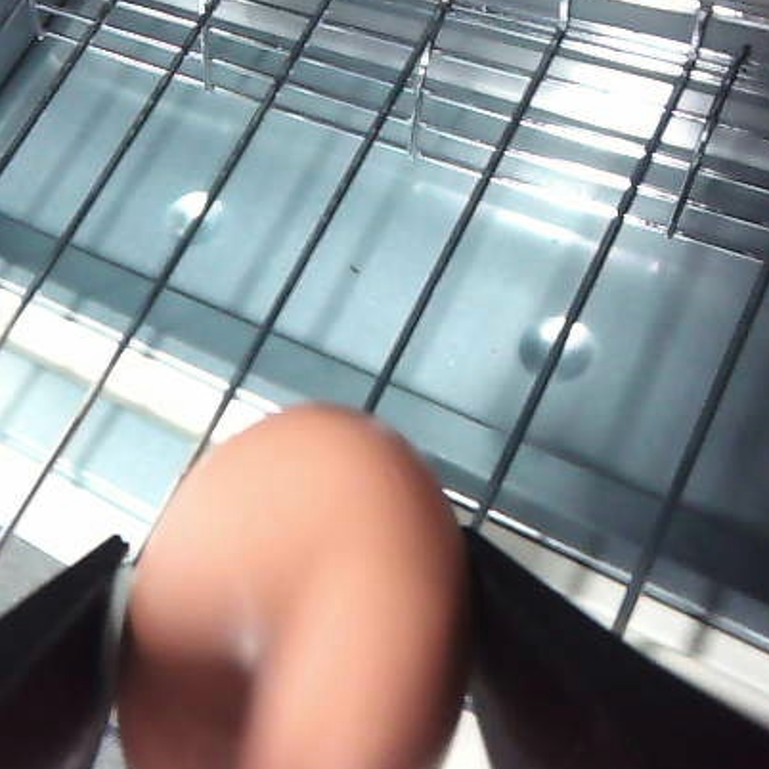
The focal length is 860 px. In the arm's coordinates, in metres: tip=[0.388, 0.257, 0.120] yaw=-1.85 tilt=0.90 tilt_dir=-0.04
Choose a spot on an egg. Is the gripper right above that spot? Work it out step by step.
Egg: at (293, 632)
Spot straight below the gripper: (295, 558)
Gap right in the picture ≈ 0.005 m
Gap up in the picture ≈ -0.013 m
Picture right, in the arm's axes = (cos(yaw), sin(yaw)) = (cos(-1.85), sin(-1.85)) = (-0.276, -0.961)
Picture up, in the arm's axes = (-sin(yaw), cos(yaw)) = (0.961, -0.276)
Move = gap right × picture right + gap up × picture up = 0.005 × (-0.276, -0.961) + (-0.013) × (0.961, -0.276) = (-0.014, -0.001) m
Target = tip + move = (0.388, 0.257) + (-0.014, -0.001) = (0.374, 0.256) m
Distance to move = √((-0.014)² + (-0.001)²) = 0.014 m
Lined up (within 0.02 m)? 0.014 < 0.02, so yes
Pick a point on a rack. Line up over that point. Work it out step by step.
Rack: at (215, 196)
Spot straight below the gripper: (295, 558)
Gap right in the picture ≈ -0.035 m
Gap up in the picture ≈ 0.107 m
Picture right, in the arm's axes = (cos(yaw), sin(yaw)) = (cos(-1.85), sin(-1.85)) = (-0.276, -0.961)
Picture up, in the arm's axes = (-sin(yaw), cos(yaw)) = (0.961, -0.276)
Move = gap right × picture right + gap up × picture up = -0.035 × (-0.276, -0.961) + 0.107 × (0.961, -0.276) = (0.112, 0.004) m
Target = tip + move = (0.388, 0.257) + (0.112, 0.004) = (0.500, 0.261) m
Distance to move = √(0.112² + 0.004²) = 0.112 m
Lined up before the move (within 0.02 m)? 0.112 ≥ 0.02, so no
